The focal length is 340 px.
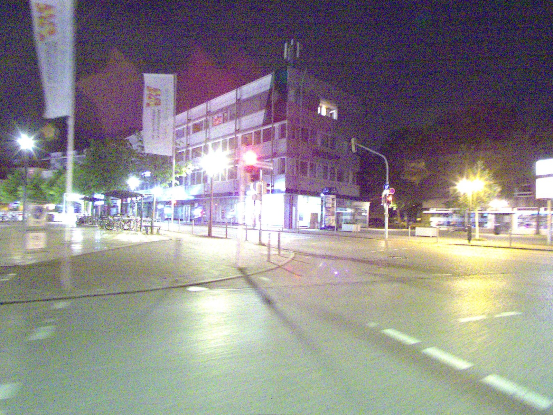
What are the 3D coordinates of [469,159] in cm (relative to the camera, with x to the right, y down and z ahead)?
(2170, -521, 3872)

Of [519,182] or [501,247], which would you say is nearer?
[501,247]

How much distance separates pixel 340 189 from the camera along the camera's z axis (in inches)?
1619

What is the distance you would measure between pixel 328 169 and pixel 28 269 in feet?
113

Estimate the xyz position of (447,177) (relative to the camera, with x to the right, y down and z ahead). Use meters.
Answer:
(19.64, -3.26, 39.60)

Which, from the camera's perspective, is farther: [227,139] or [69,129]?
[227,139]

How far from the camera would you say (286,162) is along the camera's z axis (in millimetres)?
35492

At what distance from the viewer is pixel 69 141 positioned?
9619 mm

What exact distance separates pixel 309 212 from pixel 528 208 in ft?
87.9

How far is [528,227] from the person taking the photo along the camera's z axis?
4149cm

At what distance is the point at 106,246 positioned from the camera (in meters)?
12.2

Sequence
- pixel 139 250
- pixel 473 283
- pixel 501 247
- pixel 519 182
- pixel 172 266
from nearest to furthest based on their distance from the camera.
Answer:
pixel 473 283, pixel 172 266, pixel 139 250, pixel 501 247, pixel 519 182

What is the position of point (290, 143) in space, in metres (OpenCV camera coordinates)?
(1.42, -6.36, 35.24)

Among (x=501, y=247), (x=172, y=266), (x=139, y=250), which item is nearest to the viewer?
(x=172, y=266)

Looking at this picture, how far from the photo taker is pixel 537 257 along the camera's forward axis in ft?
47.2

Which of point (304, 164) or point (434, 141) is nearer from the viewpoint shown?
point (304, 164)

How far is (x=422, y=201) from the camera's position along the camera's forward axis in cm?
4968

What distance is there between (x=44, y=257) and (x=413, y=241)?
18221mm

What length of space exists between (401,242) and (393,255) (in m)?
6.21

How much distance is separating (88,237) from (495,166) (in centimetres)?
3673

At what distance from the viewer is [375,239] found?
21.4 meters

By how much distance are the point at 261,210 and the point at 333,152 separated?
1088 centimetres

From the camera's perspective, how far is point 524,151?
3408 cm
